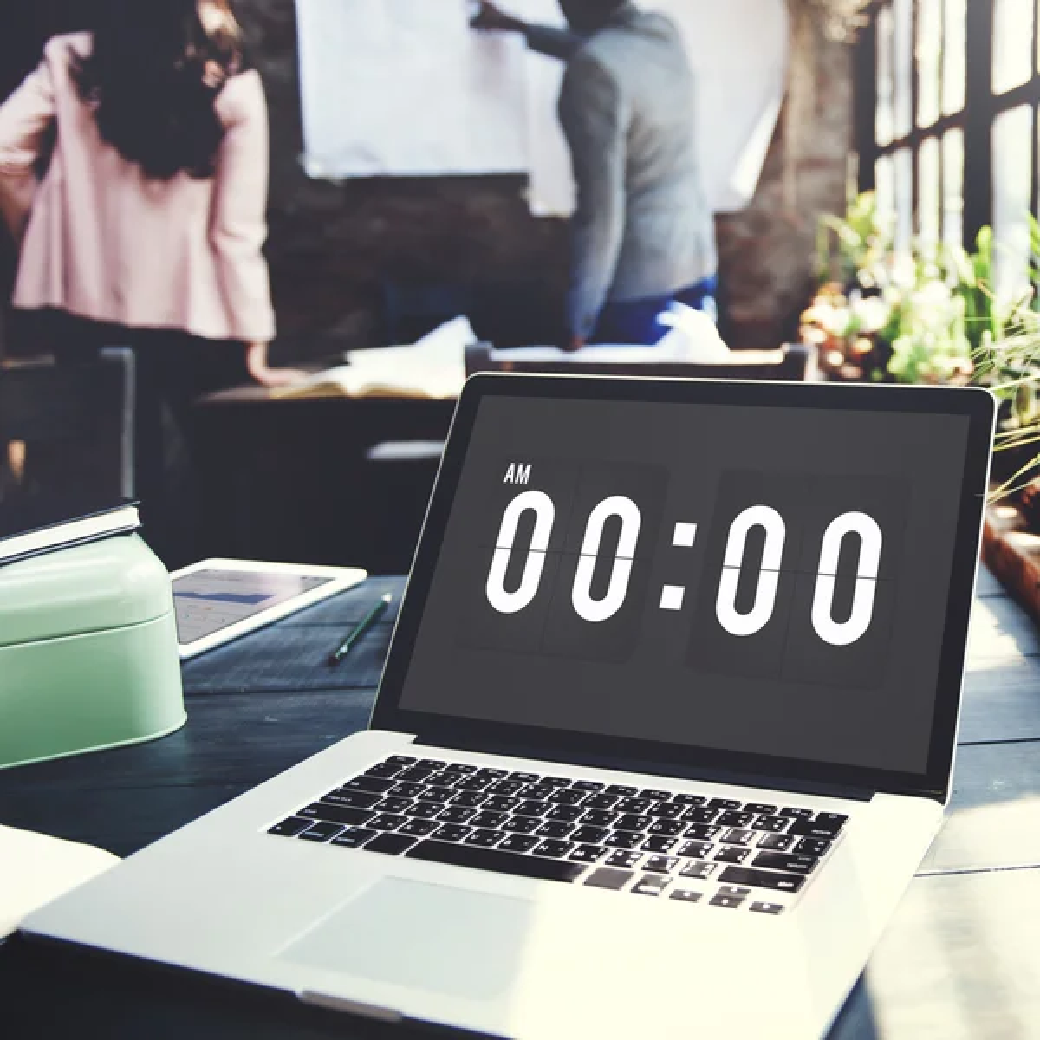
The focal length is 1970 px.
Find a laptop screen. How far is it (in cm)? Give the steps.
Location: (697, 578)
Endpoints: (432, 578), (973, 552)
Size in the image = √((973 - 432)² + (578 - 552)²) = 542 px
Physical size ≈ 30.9 cm
Depth = focal length · physical size / size in the image = 1970 · 30.9 / 542 = 112.3 cm
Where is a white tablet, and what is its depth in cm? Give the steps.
Location: (247, 597)
Endpoints: (177, 614), (366, 571)
Size in the image = √((366 - 177)² + (614 - 571)²) = 194 px
Physical size ≈ 15.1 cm
Depth = focal length · physical size / size in the image = 1970 · 15.1 / 194 = 153.3 cm
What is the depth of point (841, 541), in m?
1.098
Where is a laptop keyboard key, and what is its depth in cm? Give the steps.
Location: (496, 860)
Endpoints: (408, 850), (581, 872)
Size in the image = √((581 - 408)² + (872 - 850)²) = 174 px
Physical size ≈ 8.4 cm
Depth = focal length · physical size / size in the image = 1970 · 8.4 / 174 = 95.1 cm
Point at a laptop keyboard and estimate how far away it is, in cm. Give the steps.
Location: (576, 832)
Endpoints: (279, 822), (820, 858)
Size in the image = √((820 - 279)² + (858 - 822)²) = 542 px
Physical size ≈ 26.8 cm
Depth = focal length · physical size / size in the image = 1970 · 26.8 / 542 = 97.4 cm
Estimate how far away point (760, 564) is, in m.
1.114
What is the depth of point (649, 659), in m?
1.111
